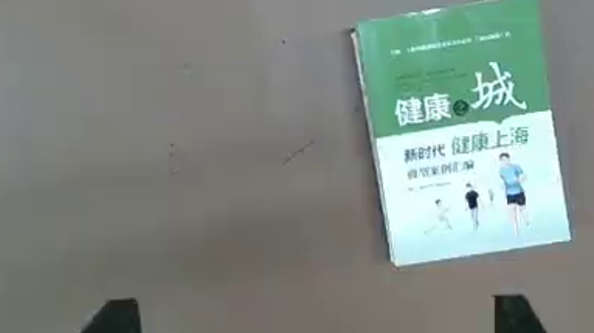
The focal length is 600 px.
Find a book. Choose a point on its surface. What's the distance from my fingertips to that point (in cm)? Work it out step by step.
Where the fingertips would meet: at (322, 299), depth: about 15.6 cm
Book: at (455, 87), depth: about 57.5 cm
Ahead = object depth - fingertip depth = 57.5 - 15.6 = 41.9 cm
Right of the fingertips: about 10.4 cm
Down from the fingertips: about -5.7 cm
Distance = sqrt(ahead^2 + right^2 + down^2) = sqrt(41.9^2 + 10.4^2 + (-5.7)^2) = 43.5 cm
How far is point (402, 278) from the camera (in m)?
0.622
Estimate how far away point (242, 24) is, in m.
0.611
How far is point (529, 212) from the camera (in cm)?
58.1
